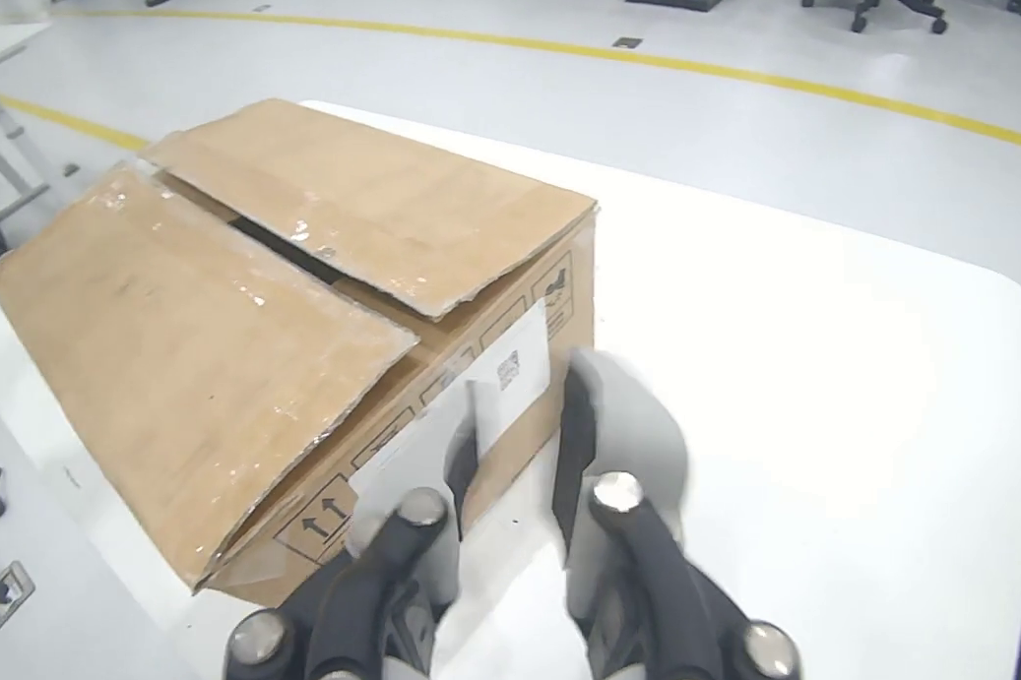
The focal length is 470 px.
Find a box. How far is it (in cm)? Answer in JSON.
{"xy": [247, 311], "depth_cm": 22.3}
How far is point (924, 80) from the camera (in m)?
1.753
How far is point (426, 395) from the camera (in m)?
0.204
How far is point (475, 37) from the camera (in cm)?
235.3
